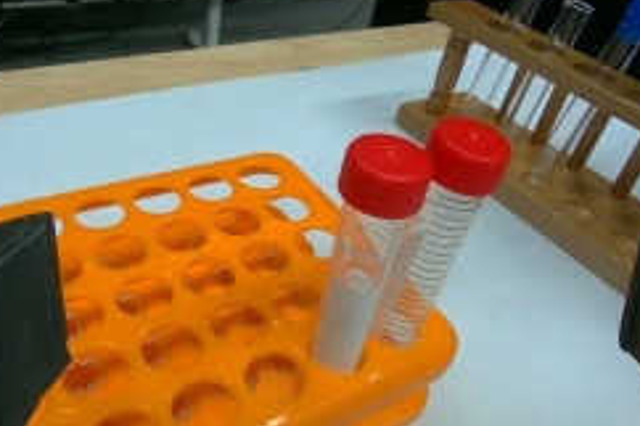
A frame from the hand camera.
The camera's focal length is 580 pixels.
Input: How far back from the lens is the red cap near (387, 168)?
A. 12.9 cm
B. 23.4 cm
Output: A.
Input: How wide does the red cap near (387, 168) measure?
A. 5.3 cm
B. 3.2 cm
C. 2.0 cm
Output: C.
